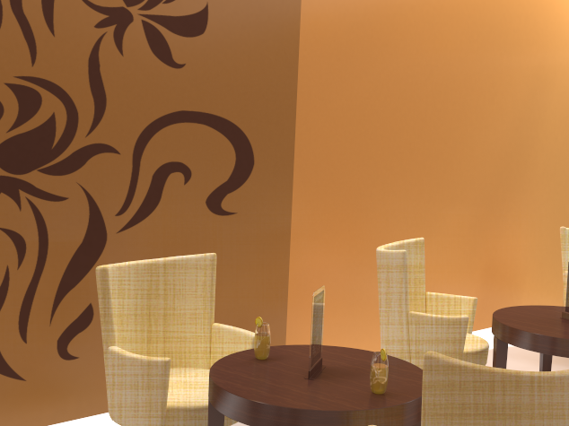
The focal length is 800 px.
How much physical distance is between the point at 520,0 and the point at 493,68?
0.70m

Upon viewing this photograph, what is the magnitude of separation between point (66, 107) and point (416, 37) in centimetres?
279

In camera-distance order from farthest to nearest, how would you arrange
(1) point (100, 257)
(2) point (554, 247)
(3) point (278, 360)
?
(2) point (554, 247) → (1) point (100, 257) → (3) point (278, 360)

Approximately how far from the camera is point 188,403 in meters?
3.41

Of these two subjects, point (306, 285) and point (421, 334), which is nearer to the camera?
point (421, 334)

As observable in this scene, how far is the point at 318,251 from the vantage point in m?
5.25

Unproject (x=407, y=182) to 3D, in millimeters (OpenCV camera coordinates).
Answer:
(904, -224, 5801)

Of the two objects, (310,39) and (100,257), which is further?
(310,39)

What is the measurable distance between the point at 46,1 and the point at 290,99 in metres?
1.66

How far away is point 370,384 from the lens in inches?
116

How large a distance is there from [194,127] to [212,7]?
27.3 inches

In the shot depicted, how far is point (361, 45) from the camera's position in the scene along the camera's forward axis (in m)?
5.34

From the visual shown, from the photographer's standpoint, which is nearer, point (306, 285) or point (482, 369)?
point (482, 369)

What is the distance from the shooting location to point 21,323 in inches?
155

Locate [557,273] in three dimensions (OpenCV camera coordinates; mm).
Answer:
(2545, 559, 7373)

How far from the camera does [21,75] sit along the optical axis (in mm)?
3807

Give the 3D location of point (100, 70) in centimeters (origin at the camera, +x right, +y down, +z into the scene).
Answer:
(-94, -73, 408)

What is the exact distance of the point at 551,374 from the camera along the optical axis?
2186 millimetres

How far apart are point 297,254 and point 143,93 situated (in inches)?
59.5

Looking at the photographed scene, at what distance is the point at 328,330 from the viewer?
5387 mm

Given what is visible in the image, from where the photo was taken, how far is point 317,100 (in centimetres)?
512

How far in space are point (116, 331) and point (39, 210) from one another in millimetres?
771

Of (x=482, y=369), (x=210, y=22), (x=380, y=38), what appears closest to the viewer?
(x=482, y=369)
